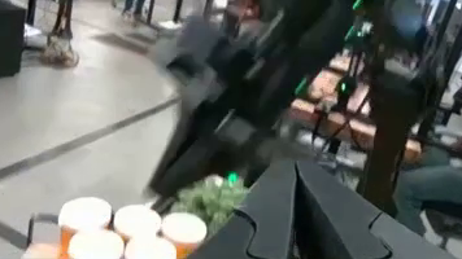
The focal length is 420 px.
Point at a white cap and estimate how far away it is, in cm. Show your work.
Location: (96, 245)
Opposite edges: (69, 245), (123, 245)
Apparent size = 123 - 69 = 54 px
Actual size ≈ 4.5 cm
Depth = focal length × actual size / apparent size = 420 × 4.5 / 54 = 35.0 cm
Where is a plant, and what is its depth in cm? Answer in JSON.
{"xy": [212, 198], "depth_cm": 64.2}
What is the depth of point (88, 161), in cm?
254.5
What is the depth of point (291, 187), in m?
0.086
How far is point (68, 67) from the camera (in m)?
3.921
